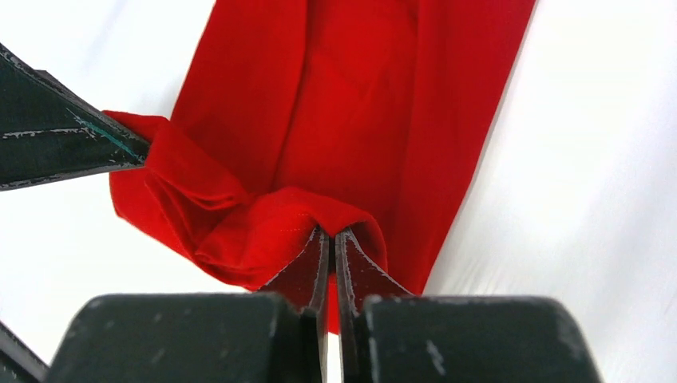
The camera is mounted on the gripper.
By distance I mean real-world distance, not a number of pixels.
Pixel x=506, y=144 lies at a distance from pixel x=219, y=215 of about 176 millimeters.
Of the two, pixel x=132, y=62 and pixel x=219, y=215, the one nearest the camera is pixel x=219, y=215.
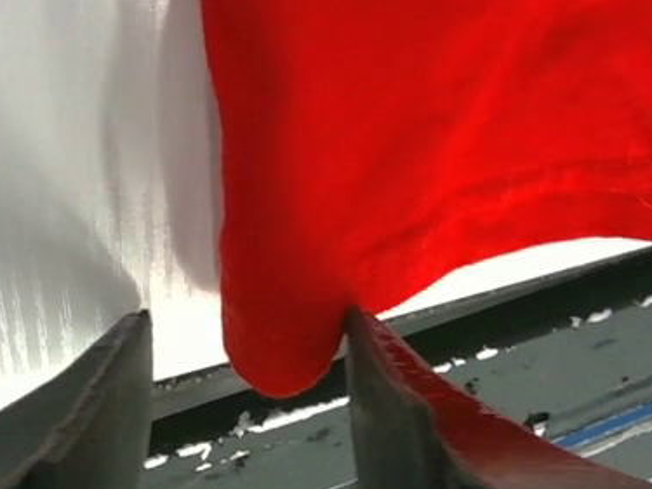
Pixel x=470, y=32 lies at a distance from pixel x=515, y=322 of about 103 millimeters.
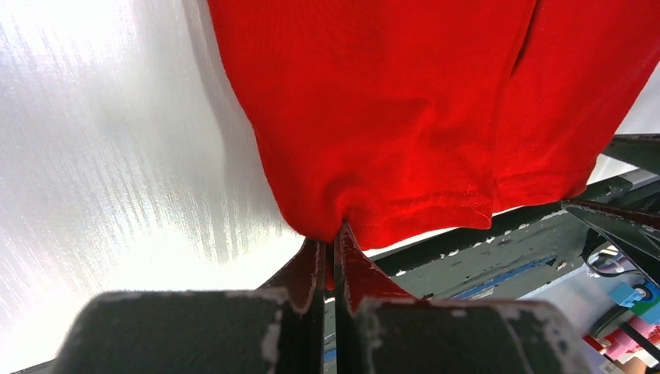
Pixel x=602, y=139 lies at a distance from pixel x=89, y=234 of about 248 millimeters.
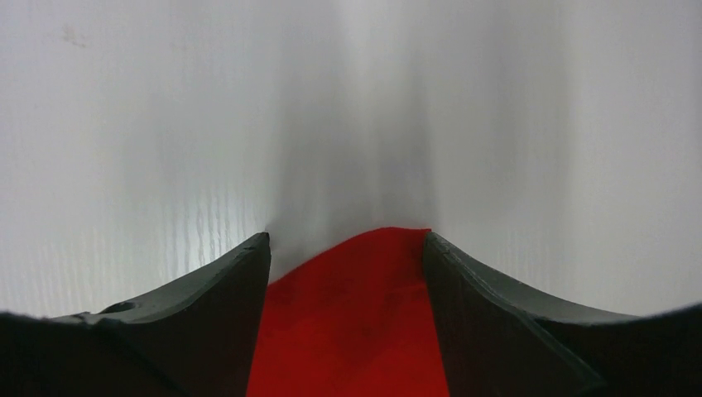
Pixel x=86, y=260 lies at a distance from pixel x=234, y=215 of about 64 millimeters.
